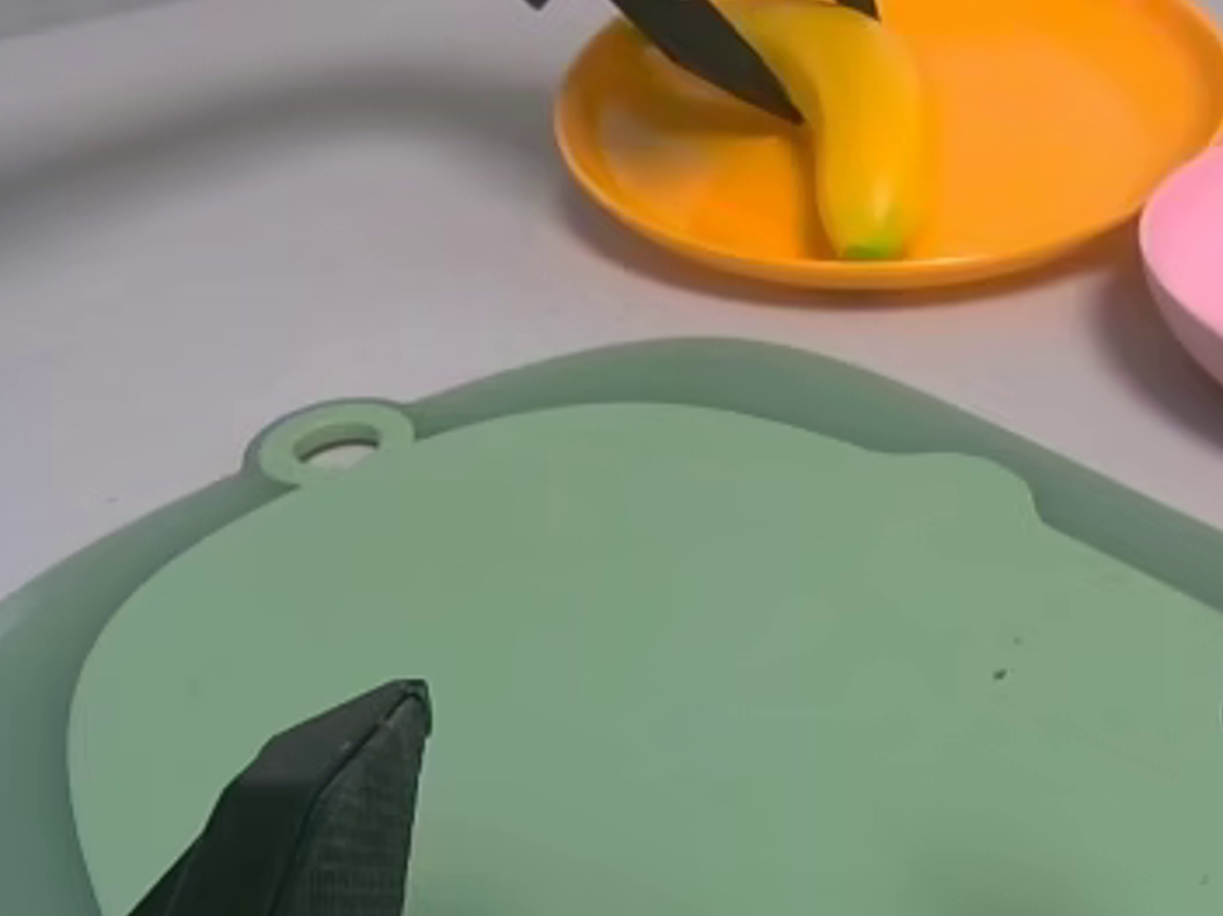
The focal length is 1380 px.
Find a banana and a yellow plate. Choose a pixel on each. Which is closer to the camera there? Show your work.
Banana: at (848, 71), depth ≈ 40.3 cm
Yellow plate: at (1078, 74), depth ≈ 45.4 cm
Depths: 40.3 < 45.4
Closer: banana
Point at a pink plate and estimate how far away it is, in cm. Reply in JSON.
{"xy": [1203, 238], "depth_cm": 34.7}
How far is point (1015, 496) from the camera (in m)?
0.291
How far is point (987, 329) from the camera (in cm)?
35.7
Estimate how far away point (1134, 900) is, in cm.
20.5
